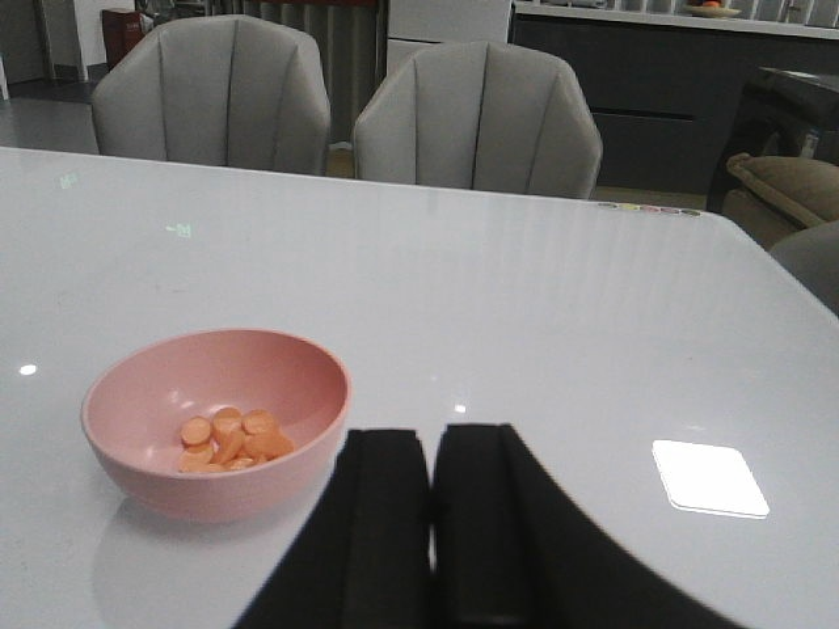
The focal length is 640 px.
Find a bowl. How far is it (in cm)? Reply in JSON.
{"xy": [178, 379], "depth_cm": 37.9}
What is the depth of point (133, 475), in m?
0.29
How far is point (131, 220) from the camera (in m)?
0.72
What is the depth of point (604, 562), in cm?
7.6
